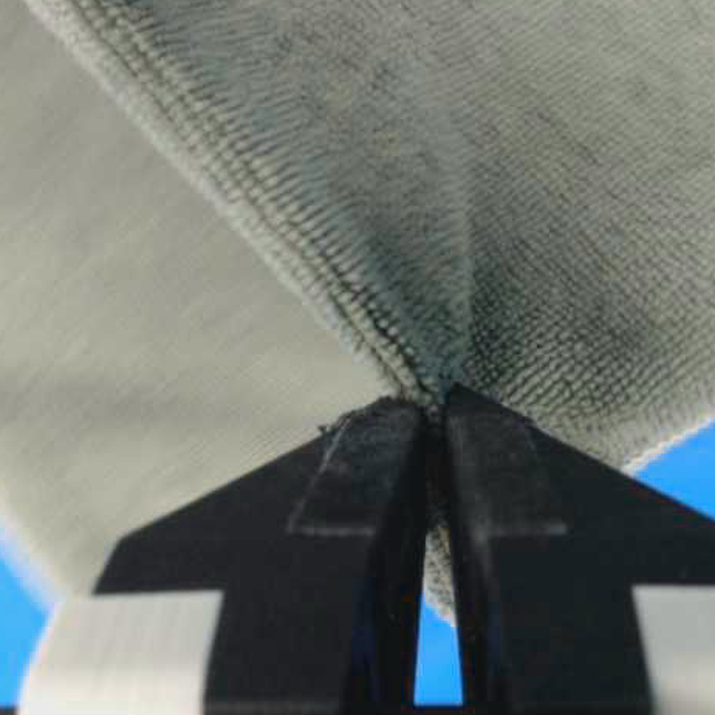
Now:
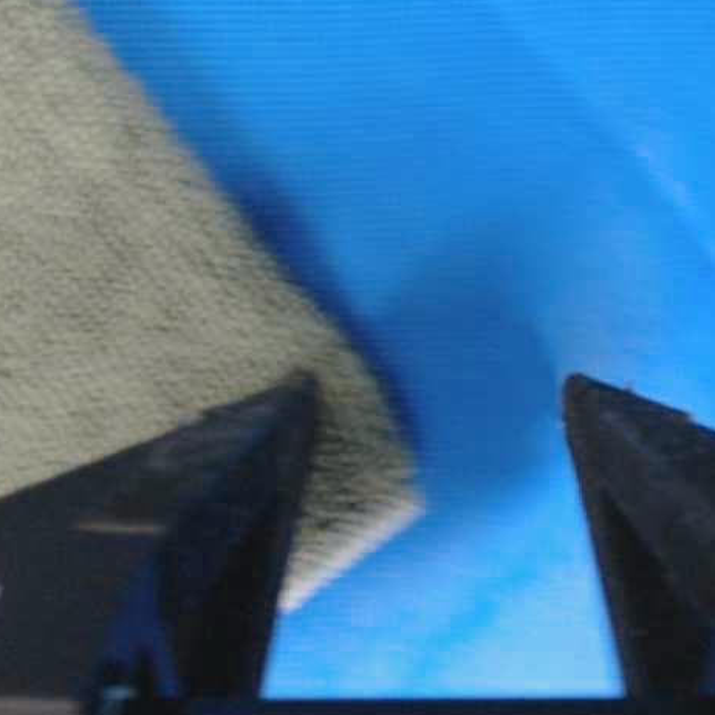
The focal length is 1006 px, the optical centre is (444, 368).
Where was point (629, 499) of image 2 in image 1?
on the gripper
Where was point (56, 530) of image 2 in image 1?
on the gripper
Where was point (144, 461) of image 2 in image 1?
on the gripper
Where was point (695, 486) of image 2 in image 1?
on the gripper
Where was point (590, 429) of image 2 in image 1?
on the gripper
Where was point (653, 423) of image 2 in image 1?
on the gripper
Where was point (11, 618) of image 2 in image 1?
on the gripper
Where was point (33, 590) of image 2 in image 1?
on the gripper
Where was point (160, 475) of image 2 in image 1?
on the gripper
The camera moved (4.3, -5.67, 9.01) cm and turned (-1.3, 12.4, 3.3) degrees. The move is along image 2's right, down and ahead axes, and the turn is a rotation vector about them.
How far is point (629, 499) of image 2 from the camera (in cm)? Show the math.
Same point in image 1: it moves with the camera, so can't triangulate
Depth ≈ 11.7 cm
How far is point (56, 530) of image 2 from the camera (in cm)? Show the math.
Same point in image 1: it moves with the camera, so can't triangulate
Depth ≈ 8.9 cm
